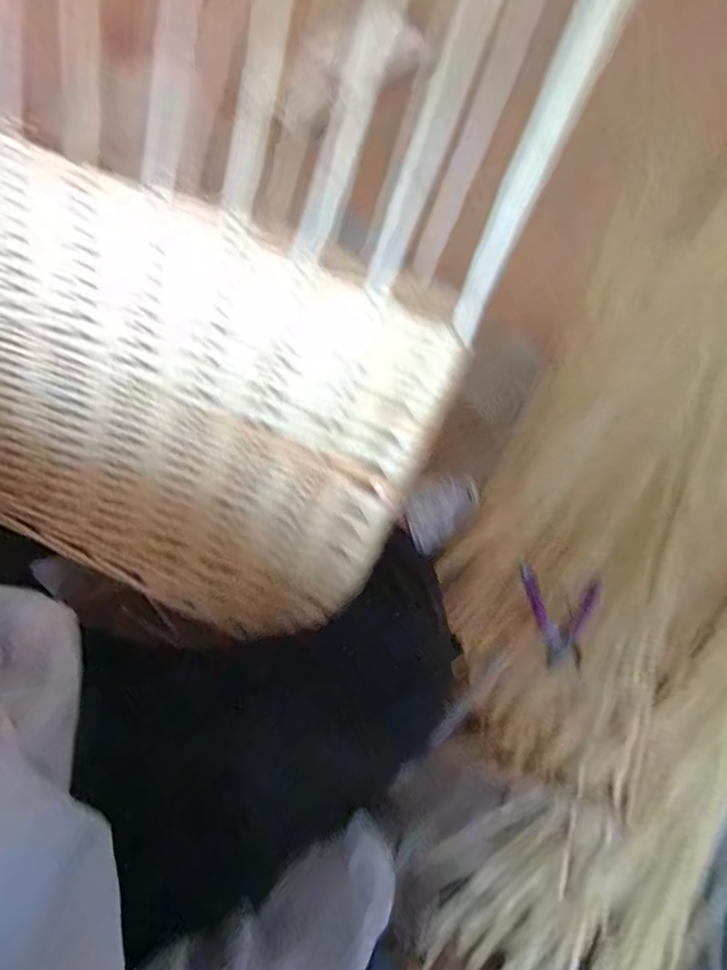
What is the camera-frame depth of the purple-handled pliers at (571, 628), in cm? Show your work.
Opposite edges: (521, 566), (577, 666)
Actual size across the view ≈ 16.3 cm
Size in the image = √((577 - 521)² + (666 - 566)²) = 115 px
Focal length ≈ 480 px
Distance = focal length × actual size / size in the image = 480 × 16.3 / 115 = 68.0 cm
